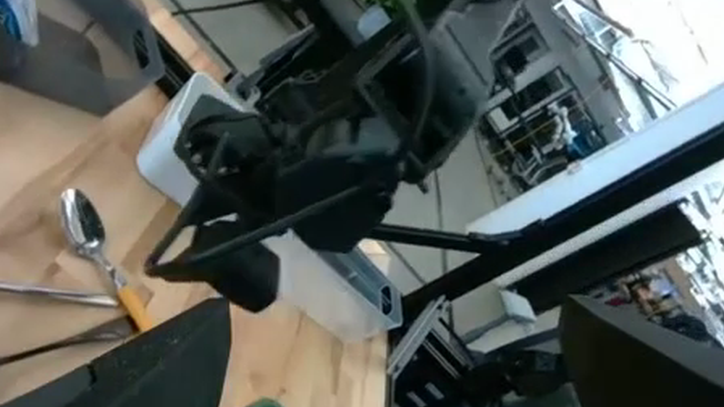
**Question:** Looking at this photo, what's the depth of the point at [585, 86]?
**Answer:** 478.3 cm

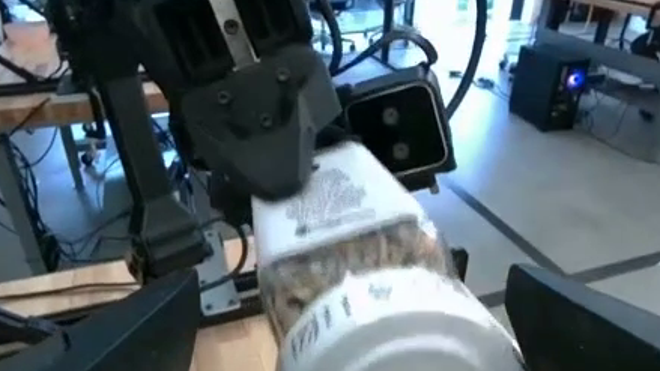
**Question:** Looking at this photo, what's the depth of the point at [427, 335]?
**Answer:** 8.1 cm

